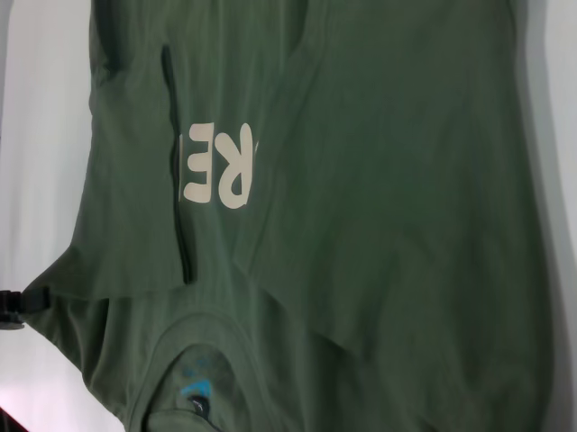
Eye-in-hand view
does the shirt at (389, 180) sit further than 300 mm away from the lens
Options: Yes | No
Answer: No
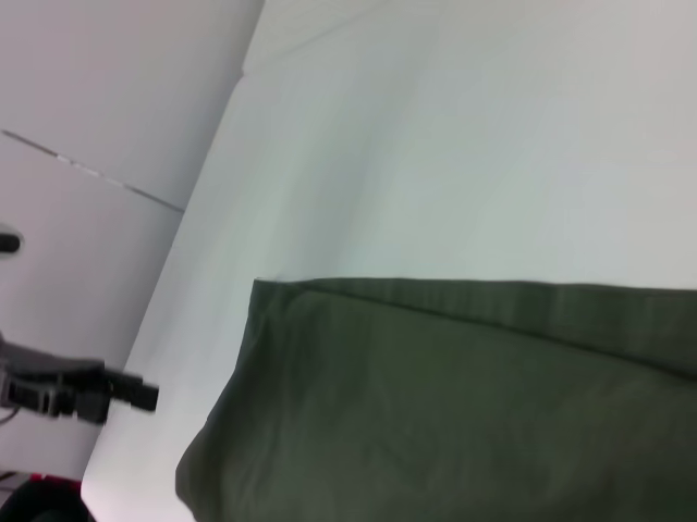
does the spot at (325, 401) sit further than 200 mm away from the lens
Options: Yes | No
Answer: Yes
